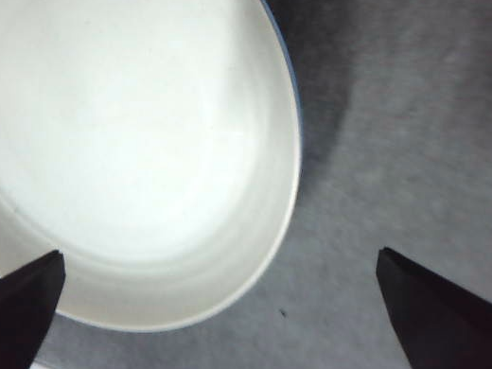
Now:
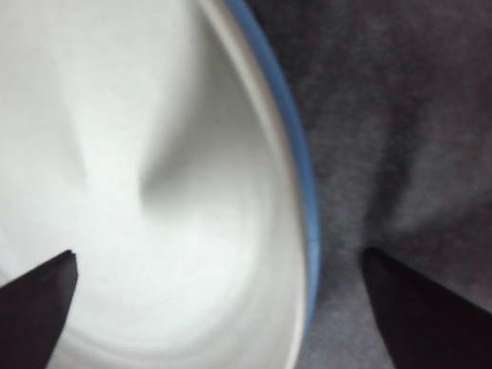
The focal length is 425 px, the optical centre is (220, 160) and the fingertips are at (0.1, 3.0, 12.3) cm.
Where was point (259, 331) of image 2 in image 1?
[257, 217]
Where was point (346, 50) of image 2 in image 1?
[309, 22]
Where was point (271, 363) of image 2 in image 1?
[266, 236]
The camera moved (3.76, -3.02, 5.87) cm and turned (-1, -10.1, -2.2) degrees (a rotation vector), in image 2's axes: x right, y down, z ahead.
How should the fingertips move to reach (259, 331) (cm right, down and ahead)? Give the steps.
Match in image 1: (257, 217)
Lens distortion: small
With the camera's turn undone = (257, 217) rotated by (1, 10.1, 2.2) degrees = (332, 214)
Parallax in y = 214 - 331 = -117 px
Pixels from centre = 214 - 160 = 54 px
Depth = (focal length * move down - pixels from centre * move ahead) / parallax = (425 * (-3.02) - 54 * 5.87) / (-117) = (-1283.5 - 316.98) / (-117) = -1600.48 / (-117) = 13.7 cm
Right of the camera = (x - centre x) * depth / focal length = (259 - 220) * 13.7 / 425 = 1.3 cm
Down from the camera = (y - centre y) * depth / focal length = (331 - 160) * 13.7 / 425 = 5.5 cm
From the fingertips = (right, down, depth) - fingertips = (1.3, 5.5, 13.7) - (0.1, 3.0, 12.3) = (1.2, 2.5, 1.4) cm
Would closing now pinch that exact spot? no
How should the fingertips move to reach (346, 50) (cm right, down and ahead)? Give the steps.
Match in image 1: (309, 22)
Lens distortion: small
With the camera's turn undone = (309, 22) rotated by (1, 10.1, 2.2) degrees = (398, 11)
Parallax in x = 398 - 346 = 52 px
Pixels from centre = 398 - 220 = 178 px
Depth = (focal length * move right - pixels from centre * move ahead) / parallax = (425 * 3.76 - 178 * 5.87) / 52 = (1598 - 1044.86) / 52 = 553.14 / 52 = 10.6 cm
Right of the camera = (x - centre x) * depth / focal length = (346 - 220) * 10.6 / 425 = 3.1 cm
Down from the camera = (y - centre y) * depth / focal length = (50 - 160) * 10.6 / 425 = -2.7 cm
From the fingertips = (right, down, depth) - fingertips = (3.1, -2.7, 10.6) - (0.1, 3.0, 12.3) = (3.0, -5.7, -1.7) cm
Would closing now pinch that exact spot? no
